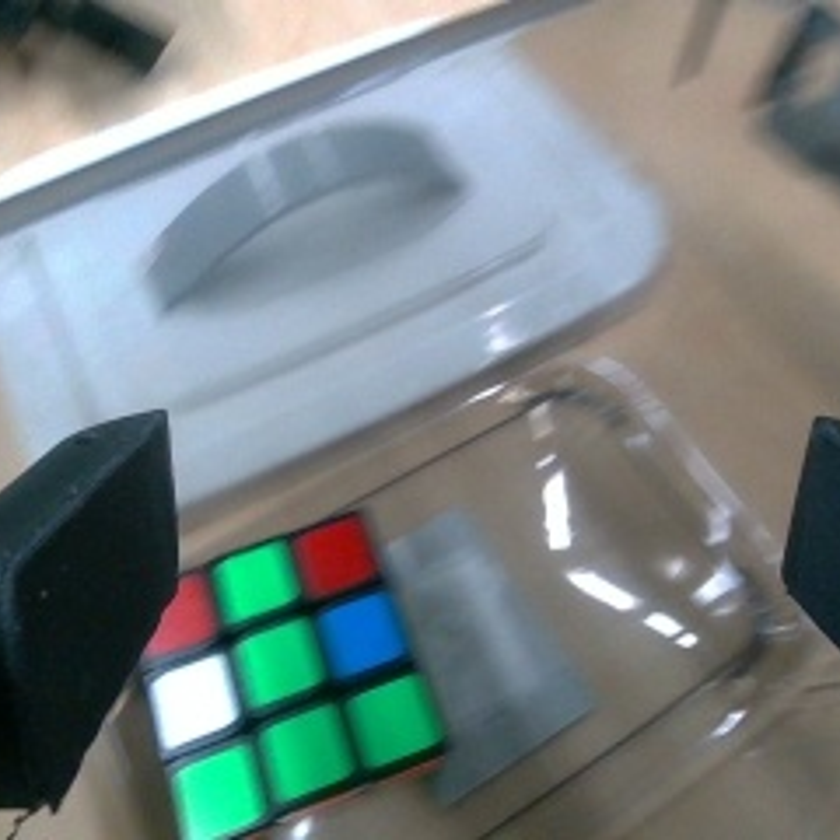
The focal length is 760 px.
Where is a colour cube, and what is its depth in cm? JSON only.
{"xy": [288, 691], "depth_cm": 15.9}
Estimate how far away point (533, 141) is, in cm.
32.0
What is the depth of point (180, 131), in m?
0.328
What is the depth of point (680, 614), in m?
0.225
